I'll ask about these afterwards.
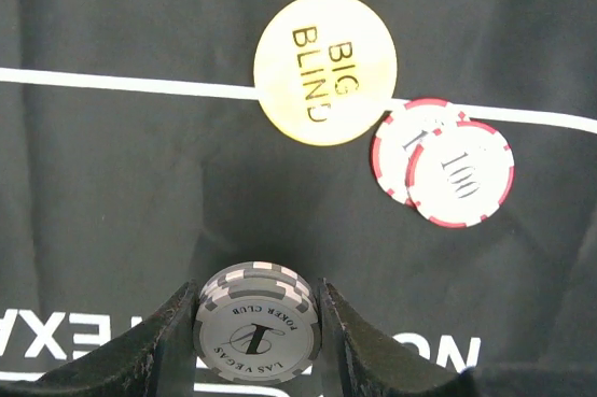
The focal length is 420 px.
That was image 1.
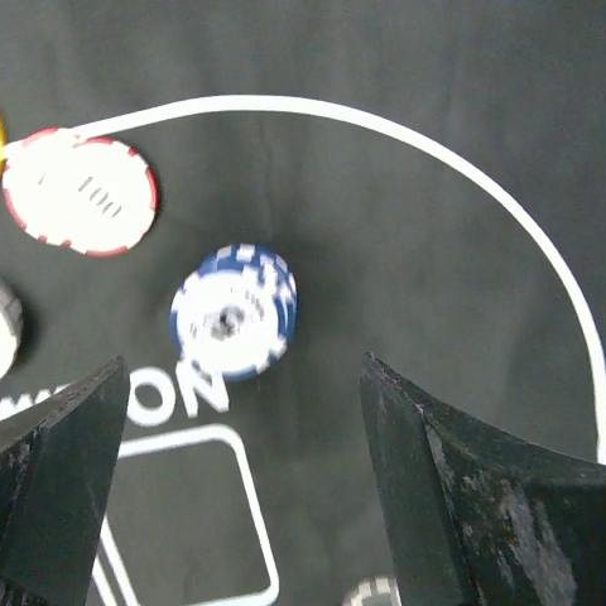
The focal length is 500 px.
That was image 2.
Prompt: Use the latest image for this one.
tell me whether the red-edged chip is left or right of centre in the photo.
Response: left

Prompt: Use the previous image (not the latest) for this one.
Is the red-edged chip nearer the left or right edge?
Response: right

